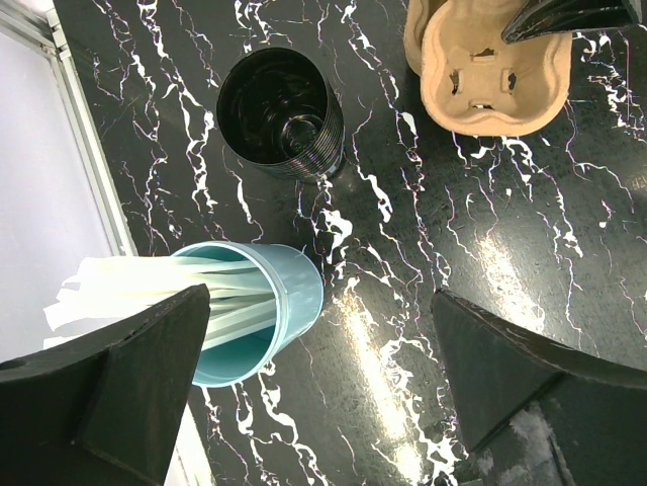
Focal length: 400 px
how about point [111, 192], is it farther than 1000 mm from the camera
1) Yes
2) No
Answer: 2) No
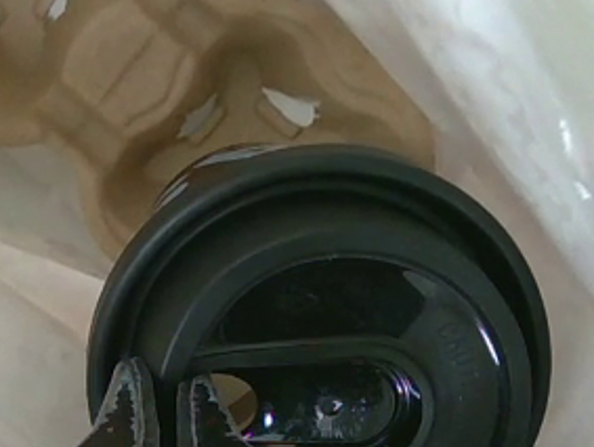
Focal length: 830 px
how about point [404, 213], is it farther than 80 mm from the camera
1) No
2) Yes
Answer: 2) Yes
